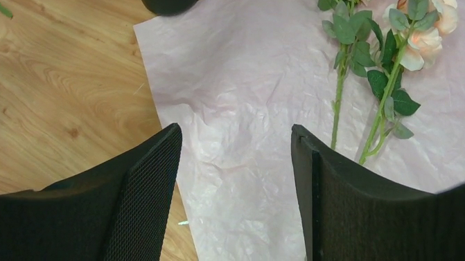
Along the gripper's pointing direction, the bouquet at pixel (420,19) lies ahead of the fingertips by 8.0 in.
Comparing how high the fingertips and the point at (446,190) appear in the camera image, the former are higher.
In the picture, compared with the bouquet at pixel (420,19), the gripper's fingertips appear lower.
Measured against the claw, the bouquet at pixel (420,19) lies right.
